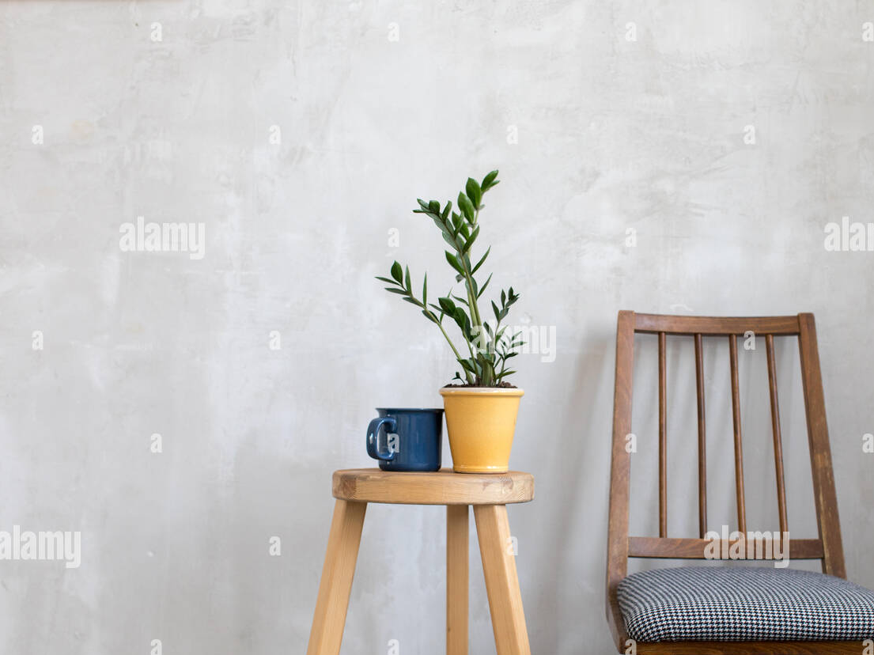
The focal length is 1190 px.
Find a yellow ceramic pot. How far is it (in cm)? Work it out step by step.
Pixel: (481, 427)
Endpoints: (481, 388), (482, 471)
Span in pixels = sqrt((482 - 481)^2 + (471 - 388)^2) = 83 px
Real span ≈ 11.9 cm
Depth = focal length * real span / span in pixels = 1190 * 11.9 / 83 = 170.6 cm
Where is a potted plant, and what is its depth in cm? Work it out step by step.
Pixel: (479, 335)
Endpoints: (467, 179), (489, 471)
Span in pixels = sqrt((489 - 467)^2 + (471 - 179)^2) = 293 px
Real span ≈ 42.2 cm
Depth = focal length * real span / span in pixels = 1190 * 42.2 / 293 = 171.4 cm
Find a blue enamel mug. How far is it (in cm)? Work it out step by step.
Pixel: (406, 440)
Endpoints: (366, 435), (441, 442)
Span in pixels = sqrt((441 - 366)^2 + (442 - 435)^2) = 75 px
Real span ≈ 10.7 cm
Depth = focal length * real span / span in pixels = 1190 * 10.7 / 75 = 169.8 cm
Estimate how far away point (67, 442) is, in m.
2.088
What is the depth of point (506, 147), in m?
2.079
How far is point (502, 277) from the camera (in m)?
2.076
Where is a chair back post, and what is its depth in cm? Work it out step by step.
Pixel: (622, 471)
Endpoints: (618, 649), (627, 310)
Span in pixels = sqrt((627 - 618)^2 + (649 - 310)^2) = 339 px
Real span ≈ 54.9 cm
Depth = focal length * real span / span in pixels = 1190 * 54.9 / 339 = 192.7 cm
